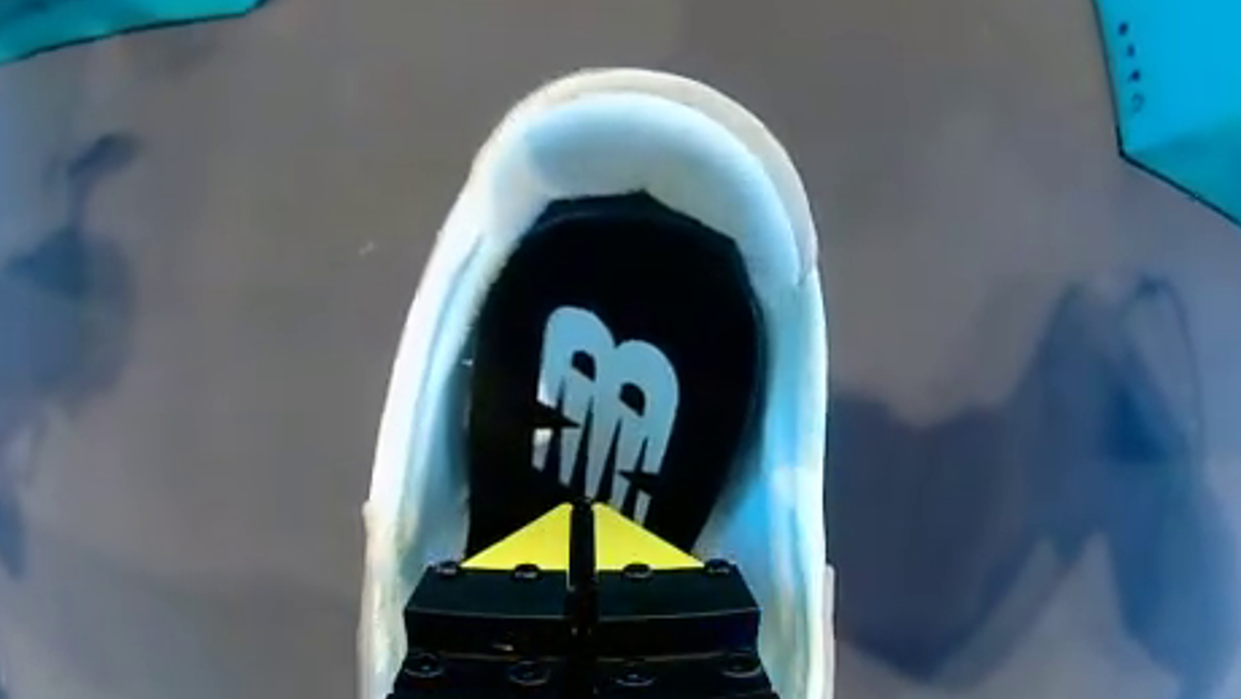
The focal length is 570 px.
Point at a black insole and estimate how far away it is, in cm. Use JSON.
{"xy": [616, 371], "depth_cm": 10.6}
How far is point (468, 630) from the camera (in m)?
0.069
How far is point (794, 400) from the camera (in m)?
0.093
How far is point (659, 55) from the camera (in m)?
0.188
